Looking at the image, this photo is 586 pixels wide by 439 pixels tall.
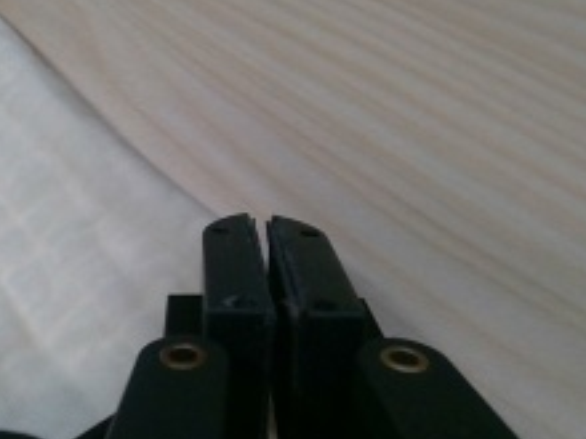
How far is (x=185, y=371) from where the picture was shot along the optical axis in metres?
0.066

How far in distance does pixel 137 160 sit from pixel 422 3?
0.289 ft

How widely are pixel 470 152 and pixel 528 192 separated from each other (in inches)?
0.58

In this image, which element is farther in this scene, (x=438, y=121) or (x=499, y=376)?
(x=438, y=121)

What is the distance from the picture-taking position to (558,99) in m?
0.148

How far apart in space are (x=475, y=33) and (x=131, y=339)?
0.377 feet

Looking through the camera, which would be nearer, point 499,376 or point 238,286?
point 238,286

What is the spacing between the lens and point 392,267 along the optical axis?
12.2cm

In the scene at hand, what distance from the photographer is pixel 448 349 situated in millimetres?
115

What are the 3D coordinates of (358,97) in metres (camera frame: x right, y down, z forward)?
(0.015, -0.029, 0.143)

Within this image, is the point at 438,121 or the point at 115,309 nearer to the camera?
the point at 115,309

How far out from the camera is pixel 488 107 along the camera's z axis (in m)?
0.145

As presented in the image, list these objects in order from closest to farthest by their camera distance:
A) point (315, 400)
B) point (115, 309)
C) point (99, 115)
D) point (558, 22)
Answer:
point (315, 400) → point (115, 309) → point (99, 115) → point (558, 22)

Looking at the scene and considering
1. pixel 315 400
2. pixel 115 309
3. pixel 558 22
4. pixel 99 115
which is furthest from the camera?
pixel 558 22

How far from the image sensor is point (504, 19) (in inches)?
6.30

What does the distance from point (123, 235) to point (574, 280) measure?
91 millimetres

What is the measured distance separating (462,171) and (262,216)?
1.82 inches

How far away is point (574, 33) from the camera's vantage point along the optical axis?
0.524 ft

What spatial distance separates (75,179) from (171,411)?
0.263ft

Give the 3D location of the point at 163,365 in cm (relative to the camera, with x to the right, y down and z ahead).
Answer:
(-1.5, 1.7, 6.7)

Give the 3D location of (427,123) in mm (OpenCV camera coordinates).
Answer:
(30, -22, 141)

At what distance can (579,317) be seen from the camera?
12.1cm

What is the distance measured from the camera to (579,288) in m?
0.124
